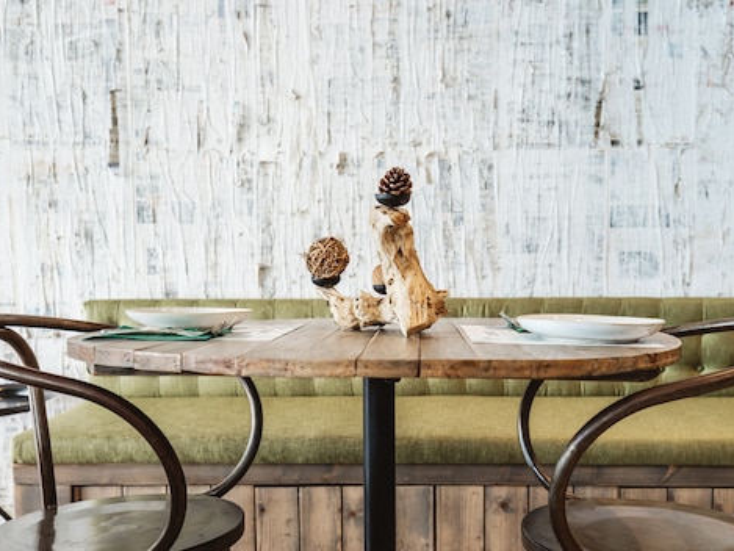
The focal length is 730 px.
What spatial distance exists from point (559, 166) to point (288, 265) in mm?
1001

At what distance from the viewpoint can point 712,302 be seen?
2.35 meters

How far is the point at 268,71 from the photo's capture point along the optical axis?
256 cm

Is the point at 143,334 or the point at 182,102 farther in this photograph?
the point at 182,102

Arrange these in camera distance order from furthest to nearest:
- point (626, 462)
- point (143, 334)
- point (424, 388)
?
point (424, 388)
point (626, 462)
point (143, 334)

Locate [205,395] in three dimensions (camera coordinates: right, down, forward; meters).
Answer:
(-0.53, 0.39, 2.42)

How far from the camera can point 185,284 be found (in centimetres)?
260

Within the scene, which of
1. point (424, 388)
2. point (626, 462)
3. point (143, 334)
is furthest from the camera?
point (424, 388)

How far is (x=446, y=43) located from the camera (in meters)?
2.51

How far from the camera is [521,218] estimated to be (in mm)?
2525

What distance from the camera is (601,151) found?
98.1 inches

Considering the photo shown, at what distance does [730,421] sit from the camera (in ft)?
6.49

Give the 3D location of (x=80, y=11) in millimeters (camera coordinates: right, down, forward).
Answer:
(-996, -918, 2575)

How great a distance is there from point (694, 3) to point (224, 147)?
1.68 meters

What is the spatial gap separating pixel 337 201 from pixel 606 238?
94 cm

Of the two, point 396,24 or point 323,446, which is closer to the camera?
point 323,446

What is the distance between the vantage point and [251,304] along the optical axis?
2.47m

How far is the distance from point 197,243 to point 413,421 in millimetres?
1070

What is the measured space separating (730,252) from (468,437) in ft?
4.10

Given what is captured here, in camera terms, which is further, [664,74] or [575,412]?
[664,74]

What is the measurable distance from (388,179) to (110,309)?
5.10 ft

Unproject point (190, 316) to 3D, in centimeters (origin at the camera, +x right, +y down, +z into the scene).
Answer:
(-30, 7, 126)

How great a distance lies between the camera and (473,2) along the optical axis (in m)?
2.50
